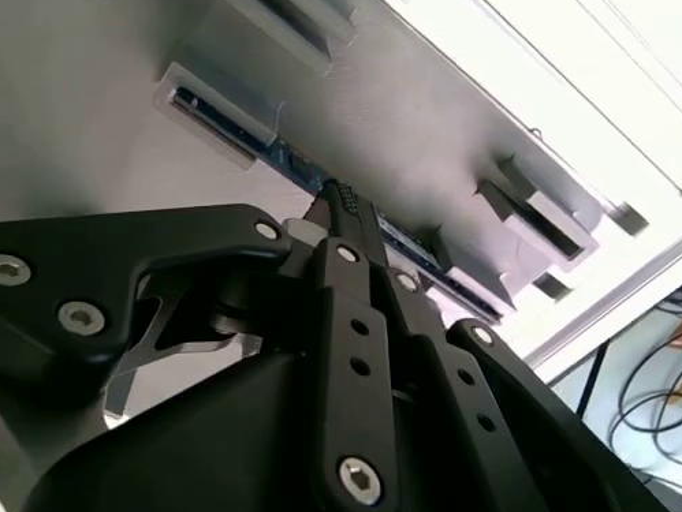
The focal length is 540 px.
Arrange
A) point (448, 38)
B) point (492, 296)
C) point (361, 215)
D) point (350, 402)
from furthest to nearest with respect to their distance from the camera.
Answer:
point (492, 296)
point (448, 38)
point (361, 215)
point (350, 402)

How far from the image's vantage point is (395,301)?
0.119m

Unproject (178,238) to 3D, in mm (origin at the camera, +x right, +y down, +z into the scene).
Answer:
(-30, -3, 100)

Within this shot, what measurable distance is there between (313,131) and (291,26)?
44 millimetres

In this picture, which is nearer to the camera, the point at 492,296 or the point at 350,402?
the point at 350,402

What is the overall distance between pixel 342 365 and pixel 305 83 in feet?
0.374

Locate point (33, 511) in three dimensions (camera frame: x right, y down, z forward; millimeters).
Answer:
(-31, 26, 53)

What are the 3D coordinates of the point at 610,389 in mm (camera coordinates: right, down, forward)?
(631, 315, 1314)

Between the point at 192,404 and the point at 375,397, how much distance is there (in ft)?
0.088

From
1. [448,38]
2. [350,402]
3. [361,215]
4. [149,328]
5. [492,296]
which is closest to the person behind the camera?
[350,402]

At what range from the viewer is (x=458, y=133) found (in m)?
0.186

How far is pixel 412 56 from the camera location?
0.558 feet

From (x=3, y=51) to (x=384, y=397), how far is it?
0.521 ft

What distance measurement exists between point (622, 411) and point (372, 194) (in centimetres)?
140.9

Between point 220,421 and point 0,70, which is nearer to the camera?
point 220,421

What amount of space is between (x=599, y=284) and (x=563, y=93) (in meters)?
0.089

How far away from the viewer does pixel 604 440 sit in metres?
1.427

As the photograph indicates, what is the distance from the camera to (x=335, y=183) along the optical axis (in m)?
0.163

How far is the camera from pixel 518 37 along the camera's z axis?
176 millimetres

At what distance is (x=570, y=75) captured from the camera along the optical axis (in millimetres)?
184

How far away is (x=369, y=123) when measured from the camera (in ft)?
0.594

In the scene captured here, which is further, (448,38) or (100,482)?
(448,38)

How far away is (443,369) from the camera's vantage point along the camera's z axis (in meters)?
0.097
